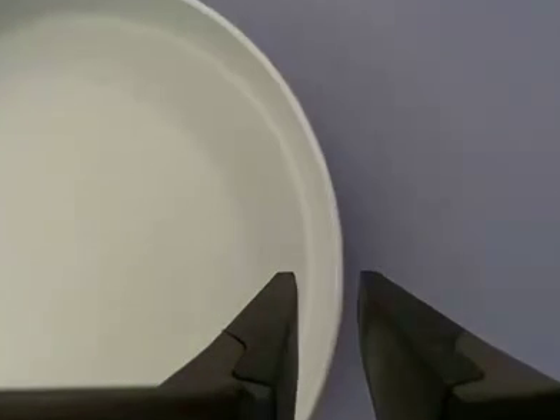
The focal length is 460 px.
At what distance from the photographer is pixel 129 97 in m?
0.17

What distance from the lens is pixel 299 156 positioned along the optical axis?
0.488 ft

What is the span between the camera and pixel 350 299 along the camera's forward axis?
6.01 inches

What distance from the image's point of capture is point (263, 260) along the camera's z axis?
0.15m

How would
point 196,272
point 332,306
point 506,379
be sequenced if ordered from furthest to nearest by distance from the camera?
point 196,272
point 332,306
point 506,379

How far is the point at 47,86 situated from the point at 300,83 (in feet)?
0.30

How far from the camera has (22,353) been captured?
0.17m

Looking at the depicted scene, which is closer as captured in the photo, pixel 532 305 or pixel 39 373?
pixel 532 305

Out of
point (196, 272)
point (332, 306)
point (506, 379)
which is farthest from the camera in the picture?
point (196, 272)

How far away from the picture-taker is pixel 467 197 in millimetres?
149

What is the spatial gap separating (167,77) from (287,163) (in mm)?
52

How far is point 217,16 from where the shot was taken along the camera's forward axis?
5.77 inches

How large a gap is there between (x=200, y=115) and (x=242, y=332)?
10.2 centimetres

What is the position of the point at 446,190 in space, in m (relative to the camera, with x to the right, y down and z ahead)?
(0.054, -0.006, 0.150)

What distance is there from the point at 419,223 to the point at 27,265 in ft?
0.46

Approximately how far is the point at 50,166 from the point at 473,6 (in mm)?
156

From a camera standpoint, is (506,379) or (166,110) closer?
(506,379)

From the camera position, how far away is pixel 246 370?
63 millimetres

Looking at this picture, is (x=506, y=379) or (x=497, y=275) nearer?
(x=506, y=379)

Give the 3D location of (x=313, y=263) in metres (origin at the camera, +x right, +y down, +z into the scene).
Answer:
(0.011, 0.017, 0.148)

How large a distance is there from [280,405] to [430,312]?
0.03 meters

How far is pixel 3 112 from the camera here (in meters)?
0.17

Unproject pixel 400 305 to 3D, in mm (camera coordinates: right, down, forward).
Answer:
(22, 17, 85)
